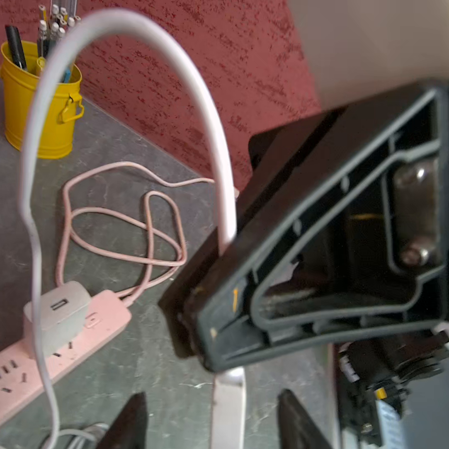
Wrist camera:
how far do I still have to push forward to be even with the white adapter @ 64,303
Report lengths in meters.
0.122 meters
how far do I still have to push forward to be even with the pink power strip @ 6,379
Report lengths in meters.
0.096 meters
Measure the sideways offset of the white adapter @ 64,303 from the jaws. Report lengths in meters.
0.121 meters left
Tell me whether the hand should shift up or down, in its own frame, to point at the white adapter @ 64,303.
down
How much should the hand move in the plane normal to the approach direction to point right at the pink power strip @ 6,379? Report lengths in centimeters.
16.8 centimeters left, 10.6 centimeters down
